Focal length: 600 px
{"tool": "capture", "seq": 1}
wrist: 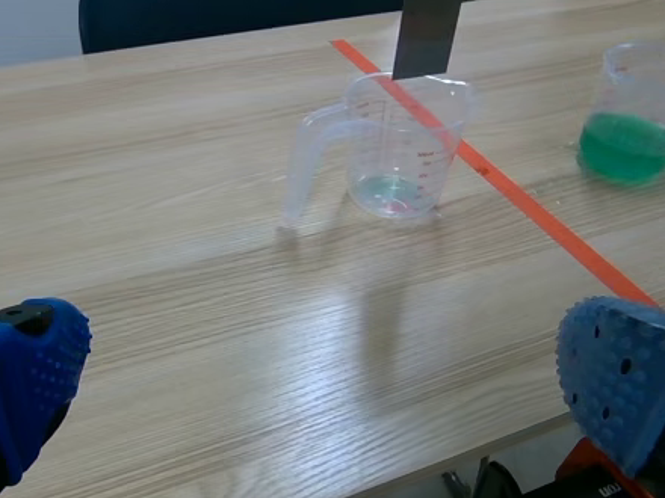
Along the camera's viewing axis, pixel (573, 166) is fifty-five centimetres out.
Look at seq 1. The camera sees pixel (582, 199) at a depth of fifty-one centimetres.
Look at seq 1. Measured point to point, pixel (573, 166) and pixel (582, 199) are five centimetres apart.
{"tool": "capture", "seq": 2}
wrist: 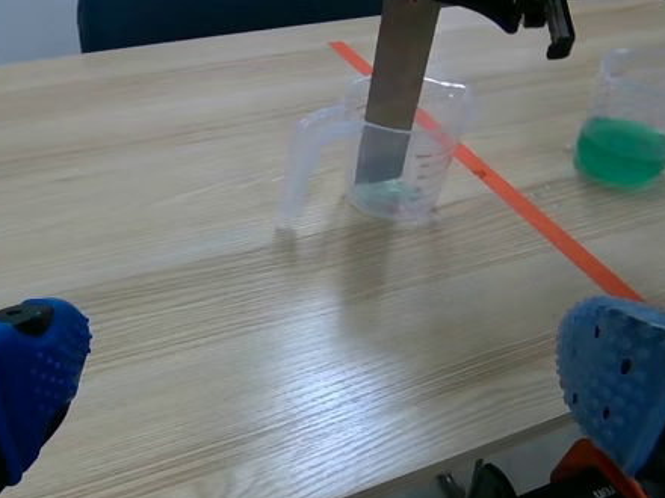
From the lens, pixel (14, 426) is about nine centimetres away.
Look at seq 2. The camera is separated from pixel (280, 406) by thirty-three centimetres.
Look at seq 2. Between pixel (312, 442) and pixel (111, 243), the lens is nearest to pixel (312, 442).
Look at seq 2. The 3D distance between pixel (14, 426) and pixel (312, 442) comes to twenty-five centimetres.
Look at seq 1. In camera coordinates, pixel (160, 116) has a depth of fifty-eight centimetres.
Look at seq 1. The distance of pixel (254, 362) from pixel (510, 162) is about thirty-two centimetres.
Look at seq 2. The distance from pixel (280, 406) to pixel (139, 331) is eleven centimetres.
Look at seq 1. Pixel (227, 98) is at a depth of sixty-one centimetres.
